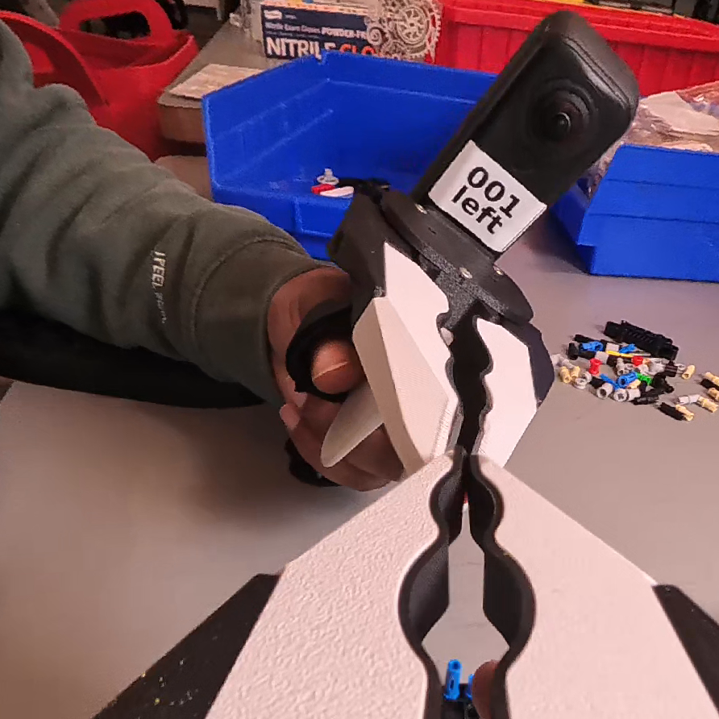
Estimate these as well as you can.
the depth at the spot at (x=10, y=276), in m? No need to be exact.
0.40
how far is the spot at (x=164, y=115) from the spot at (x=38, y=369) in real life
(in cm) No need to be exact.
47
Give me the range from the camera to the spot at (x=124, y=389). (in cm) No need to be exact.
38
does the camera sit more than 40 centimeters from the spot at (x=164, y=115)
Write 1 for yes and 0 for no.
1
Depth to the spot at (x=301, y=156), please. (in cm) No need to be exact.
71
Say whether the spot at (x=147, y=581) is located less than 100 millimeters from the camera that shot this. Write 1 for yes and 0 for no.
0
